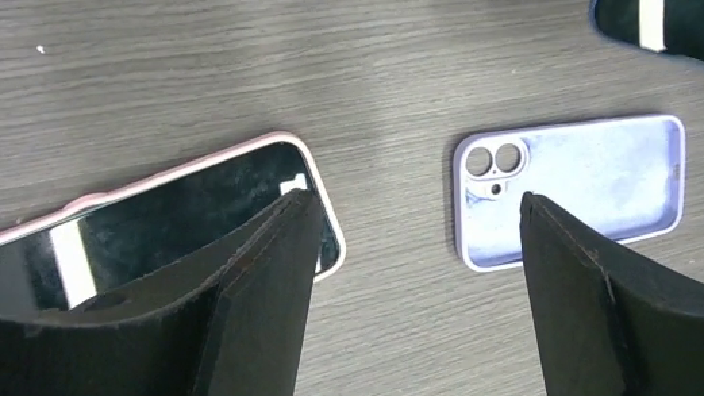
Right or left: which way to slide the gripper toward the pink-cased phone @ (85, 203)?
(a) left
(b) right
a
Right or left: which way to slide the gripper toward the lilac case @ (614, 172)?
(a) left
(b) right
b
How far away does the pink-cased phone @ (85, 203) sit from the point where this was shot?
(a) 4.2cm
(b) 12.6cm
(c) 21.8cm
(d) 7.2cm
c
